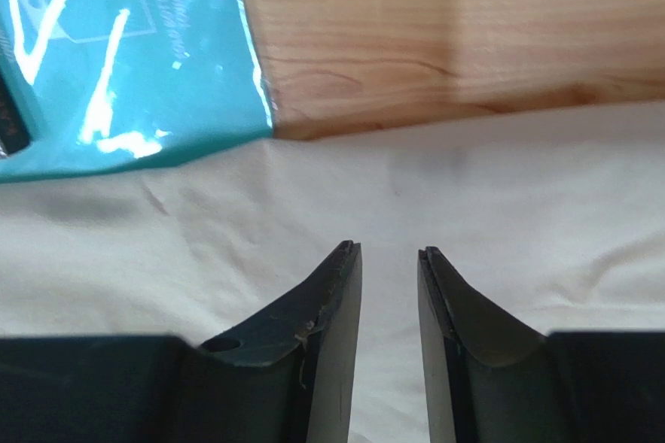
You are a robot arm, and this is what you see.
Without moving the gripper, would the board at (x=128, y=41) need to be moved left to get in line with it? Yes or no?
No.
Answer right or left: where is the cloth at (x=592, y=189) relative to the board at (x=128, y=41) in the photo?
Right.
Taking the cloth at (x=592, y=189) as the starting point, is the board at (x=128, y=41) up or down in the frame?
Up.
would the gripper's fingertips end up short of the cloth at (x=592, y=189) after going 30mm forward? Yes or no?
Yes.
